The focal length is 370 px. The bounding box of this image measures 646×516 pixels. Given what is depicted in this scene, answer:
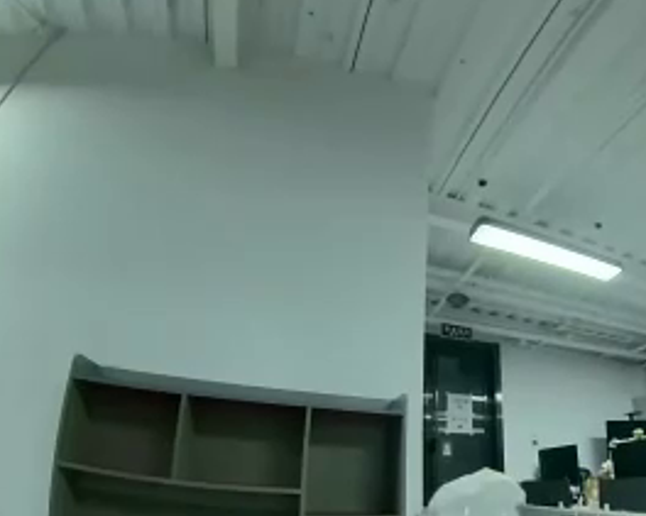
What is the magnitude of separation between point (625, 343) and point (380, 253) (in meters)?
4.409

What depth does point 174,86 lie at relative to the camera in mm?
1623

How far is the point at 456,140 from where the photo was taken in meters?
2.061

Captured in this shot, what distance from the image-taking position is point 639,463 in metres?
1.601

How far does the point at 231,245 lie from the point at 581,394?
4421mm

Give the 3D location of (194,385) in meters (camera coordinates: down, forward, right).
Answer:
(0.308, 0.939, -0.342)

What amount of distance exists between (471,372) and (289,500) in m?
3.487

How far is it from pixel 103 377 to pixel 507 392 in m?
3.901

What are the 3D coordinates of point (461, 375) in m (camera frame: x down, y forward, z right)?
(1.294, 3.770, 1.509)

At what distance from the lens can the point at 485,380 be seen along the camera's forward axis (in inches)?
147.42

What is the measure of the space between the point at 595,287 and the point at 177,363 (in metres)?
3.500

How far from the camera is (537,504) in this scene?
8.179 ft

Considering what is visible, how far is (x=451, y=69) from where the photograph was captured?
172.2cm

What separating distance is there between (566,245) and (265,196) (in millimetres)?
1748

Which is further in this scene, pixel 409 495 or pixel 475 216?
pixel 475 216

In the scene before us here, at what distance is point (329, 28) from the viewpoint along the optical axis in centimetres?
169.0

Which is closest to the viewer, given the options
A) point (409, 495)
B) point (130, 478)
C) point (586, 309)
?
point (130, 478)

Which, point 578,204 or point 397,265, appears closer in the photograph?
point 397,265

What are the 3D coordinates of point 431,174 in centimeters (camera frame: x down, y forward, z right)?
(-54.8, 232.0, 66.1)

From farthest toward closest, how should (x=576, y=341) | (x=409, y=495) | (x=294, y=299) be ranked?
(x=576, y=341) > (x=294, y=299) > (x=409, y=495)

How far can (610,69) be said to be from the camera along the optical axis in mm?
1414

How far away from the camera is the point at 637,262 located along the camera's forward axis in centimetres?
247.3

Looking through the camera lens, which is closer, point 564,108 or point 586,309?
point 564,108
